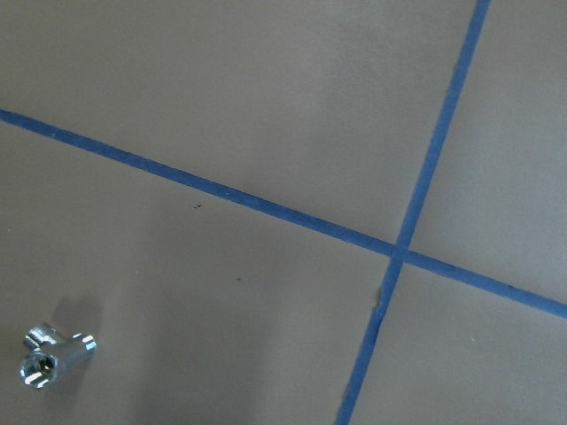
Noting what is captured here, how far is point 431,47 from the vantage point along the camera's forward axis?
0.32m

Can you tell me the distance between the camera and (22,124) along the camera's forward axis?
1.087 feet

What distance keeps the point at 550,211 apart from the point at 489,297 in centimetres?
8.1

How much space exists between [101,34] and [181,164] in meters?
0.13

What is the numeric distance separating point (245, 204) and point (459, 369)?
20.7 cm

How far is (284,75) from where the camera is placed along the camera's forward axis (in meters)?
0.33

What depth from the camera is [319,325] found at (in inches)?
12.44

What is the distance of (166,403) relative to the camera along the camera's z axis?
31.8cm

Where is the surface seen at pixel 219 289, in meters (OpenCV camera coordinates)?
(-0.051, 0.062, 0.320)

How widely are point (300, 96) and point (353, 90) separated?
4.2 cm

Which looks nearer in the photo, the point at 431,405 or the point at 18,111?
the point at 431,405

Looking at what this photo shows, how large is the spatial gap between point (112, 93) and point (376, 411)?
1.066 feet

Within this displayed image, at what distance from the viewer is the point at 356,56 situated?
0.33 metres

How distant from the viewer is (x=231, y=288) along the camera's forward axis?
0.32 meters

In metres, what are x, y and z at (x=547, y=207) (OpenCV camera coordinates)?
(0.202, -0.003, 0.314)

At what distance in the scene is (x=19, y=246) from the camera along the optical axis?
32.7cm

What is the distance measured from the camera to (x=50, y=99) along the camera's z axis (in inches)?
13.08

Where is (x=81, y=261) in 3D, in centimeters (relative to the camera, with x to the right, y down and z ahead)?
(-16.1, 4.0, 32.5)

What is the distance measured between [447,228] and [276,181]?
0.14 m
